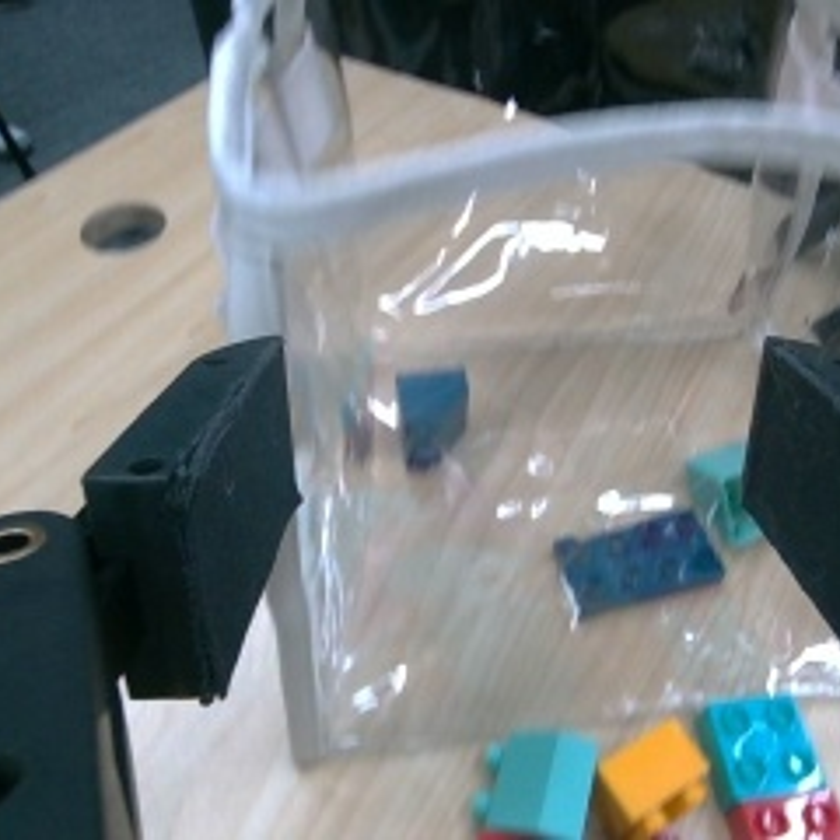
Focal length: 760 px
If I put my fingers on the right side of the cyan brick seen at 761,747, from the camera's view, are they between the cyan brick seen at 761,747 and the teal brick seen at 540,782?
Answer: no
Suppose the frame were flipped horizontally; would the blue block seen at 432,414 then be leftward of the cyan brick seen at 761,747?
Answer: no
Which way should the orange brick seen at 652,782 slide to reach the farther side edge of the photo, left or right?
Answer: left
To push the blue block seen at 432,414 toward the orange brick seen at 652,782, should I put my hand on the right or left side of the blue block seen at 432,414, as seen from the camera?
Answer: left
